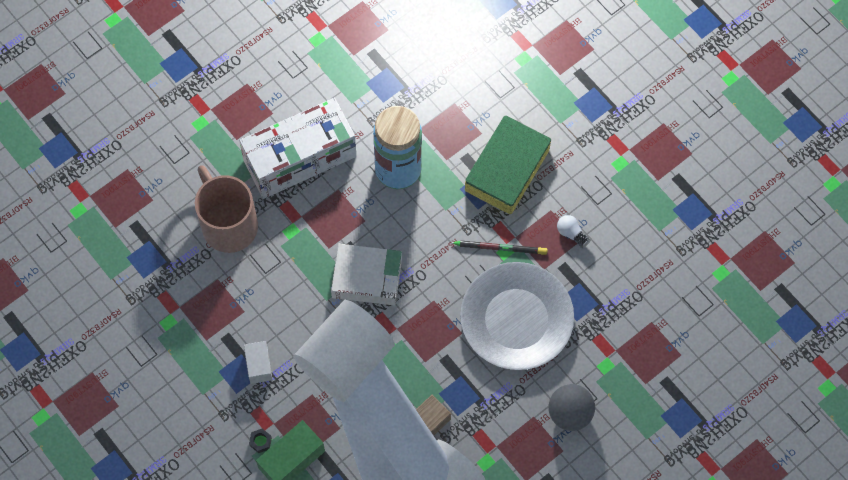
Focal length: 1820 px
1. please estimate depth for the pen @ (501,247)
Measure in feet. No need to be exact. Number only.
8
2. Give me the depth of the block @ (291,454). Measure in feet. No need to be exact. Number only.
7
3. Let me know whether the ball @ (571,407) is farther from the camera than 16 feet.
no
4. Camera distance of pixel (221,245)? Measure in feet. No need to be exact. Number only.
8
